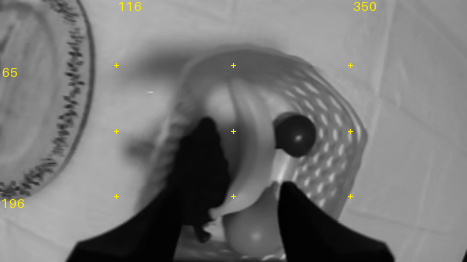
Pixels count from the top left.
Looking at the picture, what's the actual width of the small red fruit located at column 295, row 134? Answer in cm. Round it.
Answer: I'd estimate 4 centimetres.
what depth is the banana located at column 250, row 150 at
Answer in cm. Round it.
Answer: About 27 centimetres from the camera.
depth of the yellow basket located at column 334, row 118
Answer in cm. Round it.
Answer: Maybe 26 centimetres.
